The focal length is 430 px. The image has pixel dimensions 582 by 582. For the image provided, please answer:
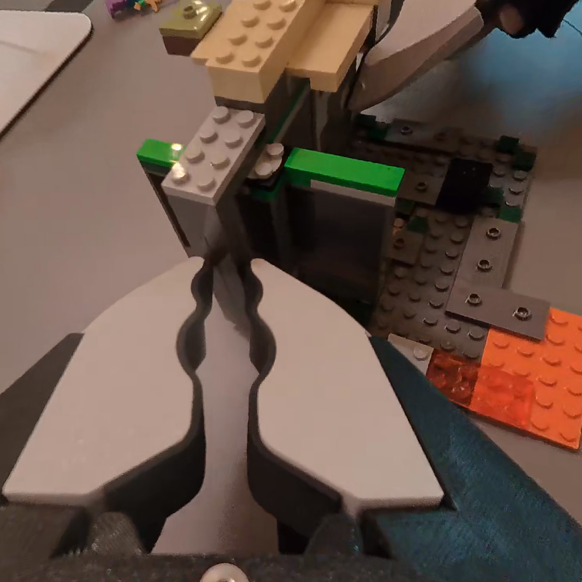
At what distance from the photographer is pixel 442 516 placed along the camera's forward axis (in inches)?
2.55

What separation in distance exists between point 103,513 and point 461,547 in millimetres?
49

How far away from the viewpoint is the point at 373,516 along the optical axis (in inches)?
2.50

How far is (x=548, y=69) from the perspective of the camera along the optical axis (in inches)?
9.56

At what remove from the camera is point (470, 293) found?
0.574 ft

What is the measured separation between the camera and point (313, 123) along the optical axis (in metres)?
0.152

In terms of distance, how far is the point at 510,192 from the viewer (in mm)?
202

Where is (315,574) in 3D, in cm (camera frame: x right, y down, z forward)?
(0.2, 3.3, 5.1)

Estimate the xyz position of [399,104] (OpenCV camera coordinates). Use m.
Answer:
(0.055, -0.099, 0.243)

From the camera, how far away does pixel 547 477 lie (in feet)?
0.498

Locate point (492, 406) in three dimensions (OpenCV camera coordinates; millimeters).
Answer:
(66, 40, 159)

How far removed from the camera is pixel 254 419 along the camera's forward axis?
0.244 ft

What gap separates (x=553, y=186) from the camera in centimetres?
20.7
